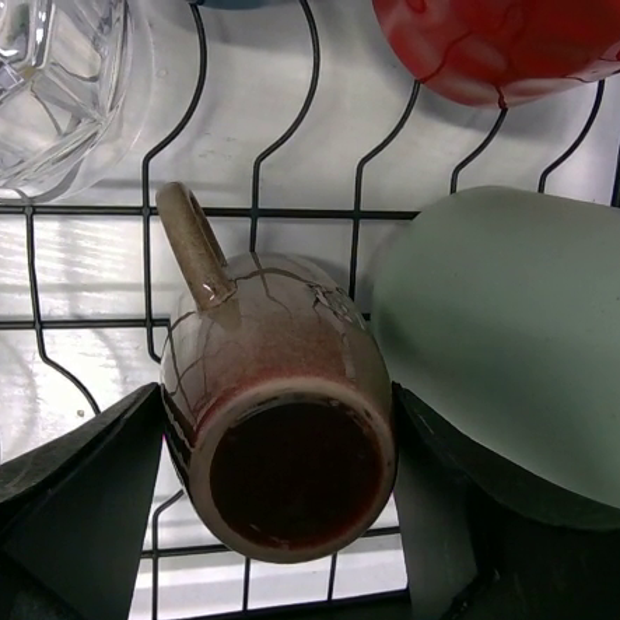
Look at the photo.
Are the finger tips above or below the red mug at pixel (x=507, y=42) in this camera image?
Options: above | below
below
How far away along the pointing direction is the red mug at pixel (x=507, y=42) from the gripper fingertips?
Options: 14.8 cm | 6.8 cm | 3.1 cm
6.8 cm
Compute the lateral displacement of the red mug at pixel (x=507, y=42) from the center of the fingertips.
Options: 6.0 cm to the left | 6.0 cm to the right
6.0 cm to the right
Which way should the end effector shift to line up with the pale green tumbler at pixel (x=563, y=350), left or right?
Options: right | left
right
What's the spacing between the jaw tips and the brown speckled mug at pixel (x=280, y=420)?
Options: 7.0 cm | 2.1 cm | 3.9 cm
3.9 cm
